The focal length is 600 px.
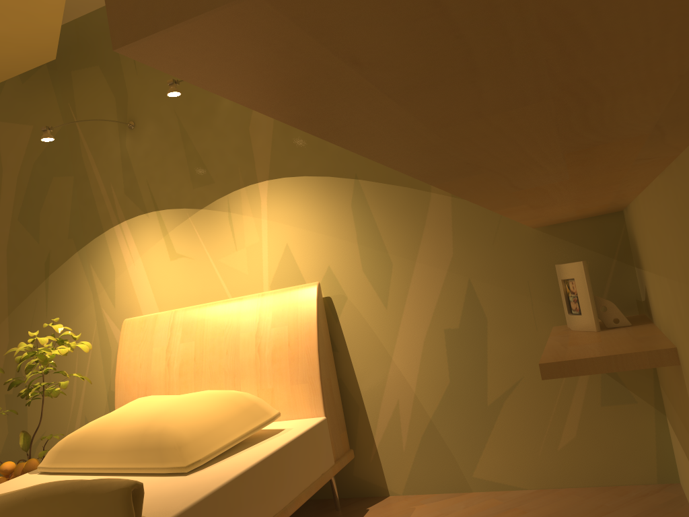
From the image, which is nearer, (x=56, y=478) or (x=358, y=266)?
(x=56, y=478)

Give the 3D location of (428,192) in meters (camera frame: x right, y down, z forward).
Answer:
(0.33, -0.26, 2.30)

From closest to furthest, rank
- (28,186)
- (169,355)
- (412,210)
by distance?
1. (412,210)
2. (169,355)
3. (28,186)

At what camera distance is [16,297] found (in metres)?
3.13

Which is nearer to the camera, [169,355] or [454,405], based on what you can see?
[454,405]

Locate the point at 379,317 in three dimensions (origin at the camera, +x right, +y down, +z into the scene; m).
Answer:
(0.14, 0.24, 2.39)

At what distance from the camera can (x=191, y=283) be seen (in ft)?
8.93

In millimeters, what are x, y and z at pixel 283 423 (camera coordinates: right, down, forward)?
(-231, 625, 2265)

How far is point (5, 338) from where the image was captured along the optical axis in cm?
316

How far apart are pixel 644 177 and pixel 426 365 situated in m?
1.39

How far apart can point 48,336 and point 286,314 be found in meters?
0.94

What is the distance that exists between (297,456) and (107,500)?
2.73 ft

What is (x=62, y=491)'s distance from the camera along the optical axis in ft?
4.40

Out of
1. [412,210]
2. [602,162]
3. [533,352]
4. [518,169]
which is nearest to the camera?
[518,169]

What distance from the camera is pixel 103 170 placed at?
2.90m

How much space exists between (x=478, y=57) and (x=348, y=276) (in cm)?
213

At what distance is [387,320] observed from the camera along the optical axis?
2376mm

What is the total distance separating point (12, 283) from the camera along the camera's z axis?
3.14 meters

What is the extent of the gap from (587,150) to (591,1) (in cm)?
43

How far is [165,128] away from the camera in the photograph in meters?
2.76

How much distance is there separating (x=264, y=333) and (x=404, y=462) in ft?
2.47

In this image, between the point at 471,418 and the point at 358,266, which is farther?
the point at 358,266

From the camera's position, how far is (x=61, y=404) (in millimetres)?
3025
